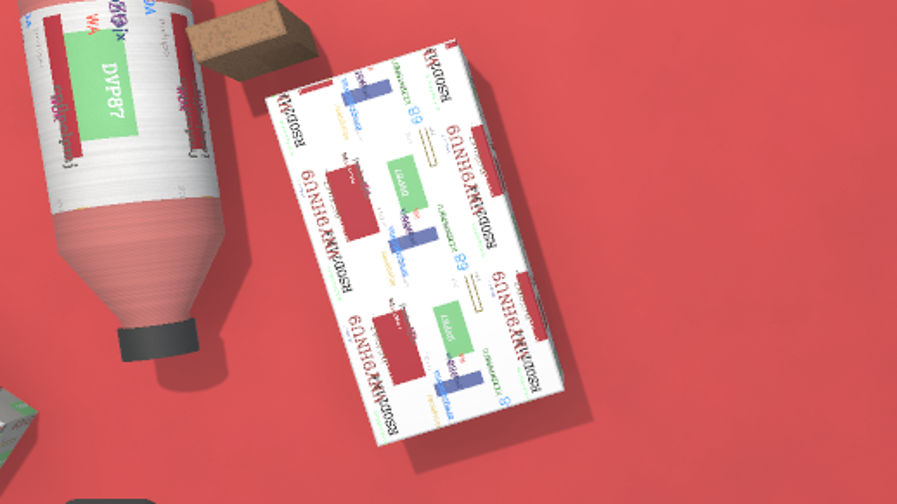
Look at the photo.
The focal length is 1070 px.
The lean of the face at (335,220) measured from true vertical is 90 degrees.
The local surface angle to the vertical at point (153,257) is 49 degrees.
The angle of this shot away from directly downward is 6 degrees.
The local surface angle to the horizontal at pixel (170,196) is 43 degrees.
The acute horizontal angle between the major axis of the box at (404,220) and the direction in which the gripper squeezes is 73 degrees.
